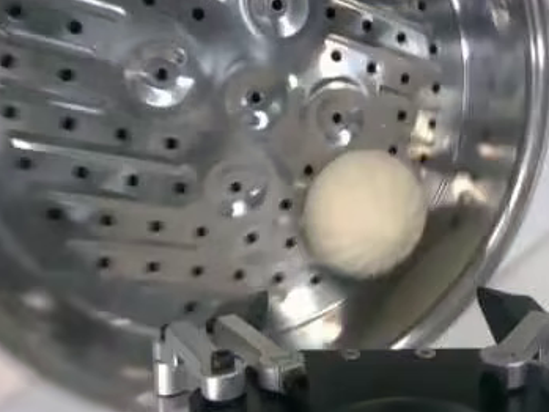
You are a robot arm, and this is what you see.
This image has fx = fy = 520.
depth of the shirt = Shirt not found.
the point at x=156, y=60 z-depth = 27.0 cm.
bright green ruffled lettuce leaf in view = NO.
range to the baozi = 29.5 cm.
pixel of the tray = x=159, y=73
